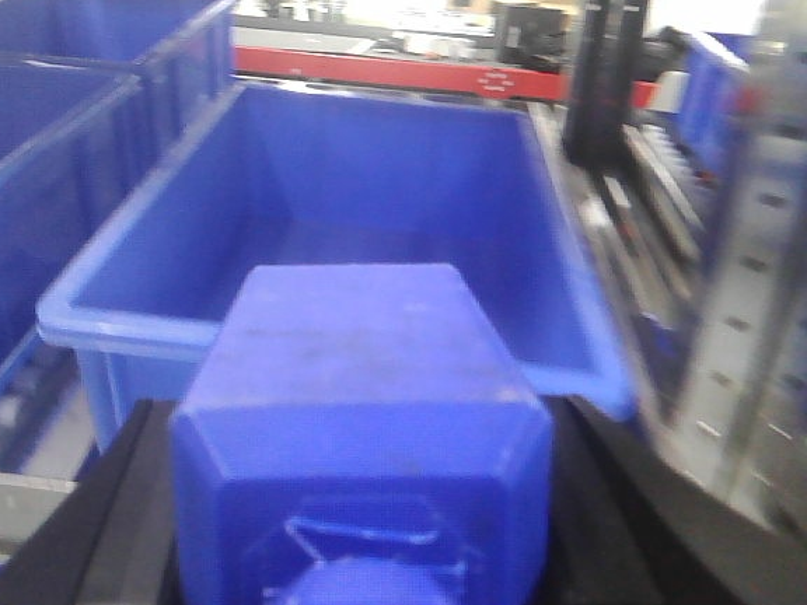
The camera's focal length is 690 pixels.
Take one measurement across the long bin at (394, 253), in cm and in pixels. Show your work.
True size ~ 36.7 cm
Opposite edges: (65, 270), (579, 244)
Size in pixels = sqrt((579 - 65)**2 + (270 - 244)**2) = 515 px
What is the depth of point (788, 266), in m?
0.470
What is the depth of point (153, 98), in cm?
82.1
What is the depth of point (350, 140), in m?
0.817
